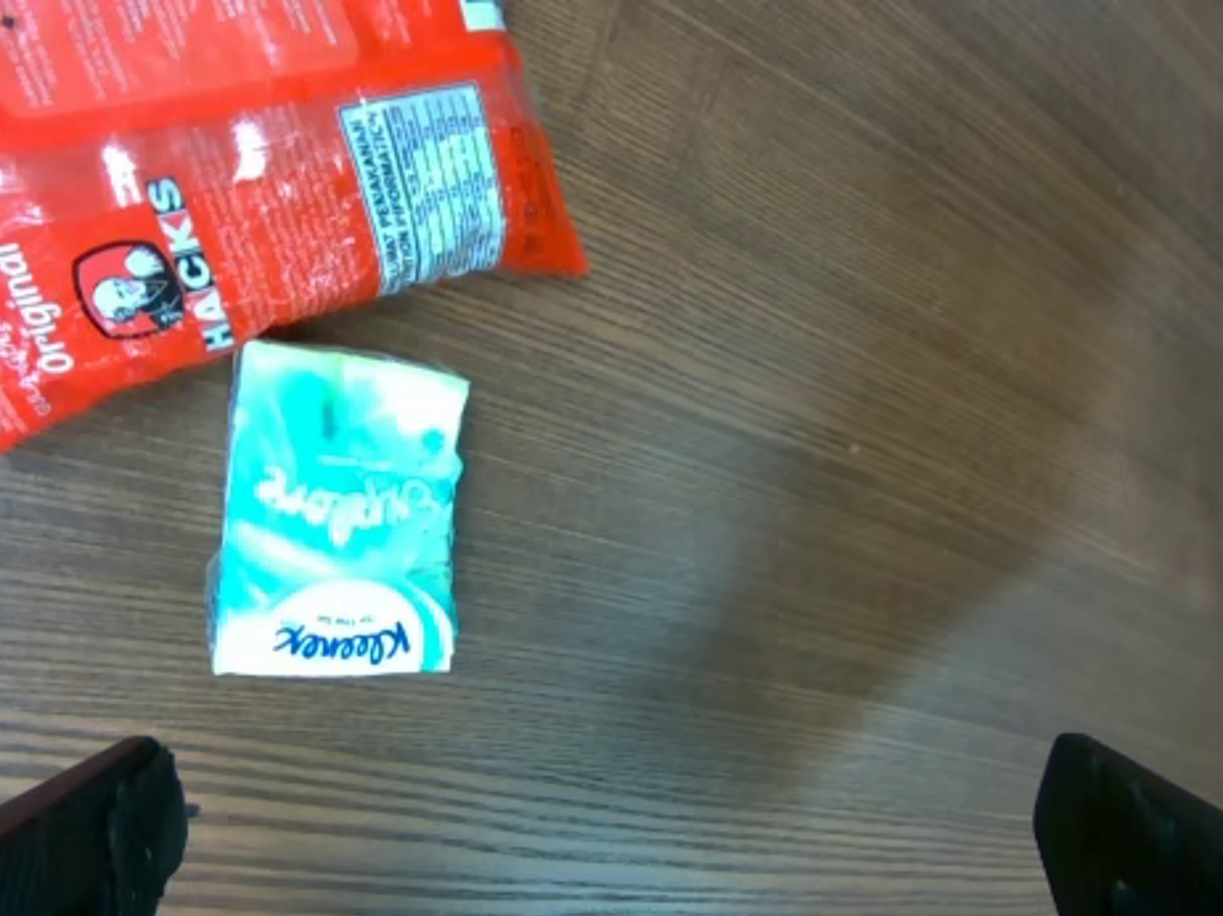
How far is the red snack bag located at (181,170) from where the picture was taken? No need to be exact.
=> It's about 16 centimeters away.
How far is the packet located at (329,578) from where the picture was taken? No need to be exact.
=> It's about 19 centimeters away.
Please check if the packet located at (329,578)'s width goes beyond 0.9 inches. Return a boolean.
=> True
